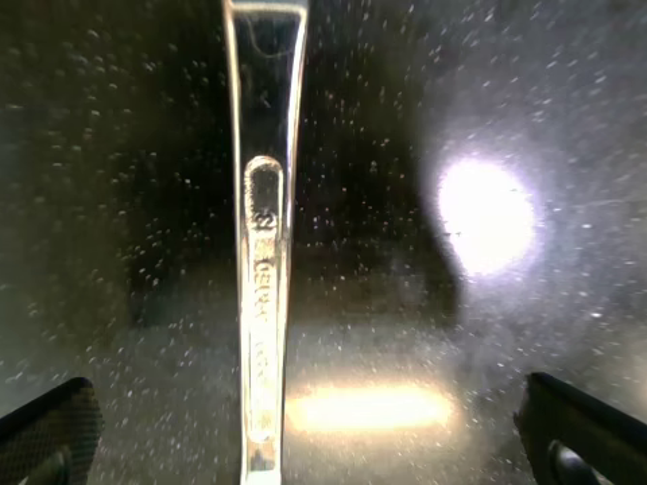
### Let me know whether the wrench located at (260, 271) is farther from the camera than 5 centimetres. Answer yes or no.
Yes

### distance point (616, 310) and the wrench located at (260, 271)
About 9.7 centimetres.

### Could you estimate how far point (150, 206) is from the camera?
Depth: 10.0 centimetres.

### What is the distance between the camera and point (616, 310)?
Somewhere near 12.2 centimetres.

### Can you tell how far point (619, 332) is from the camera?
Roughly 12.5 centimetres from the viewpoint.

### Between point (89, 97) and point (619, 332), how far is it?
The distance is about 14.8 centimetres.

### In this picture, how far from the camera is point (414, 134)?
It's 9.9 centimetres away.

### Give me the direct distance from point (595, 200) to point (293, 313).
Roughly 7.9 centimetres in a straight line.

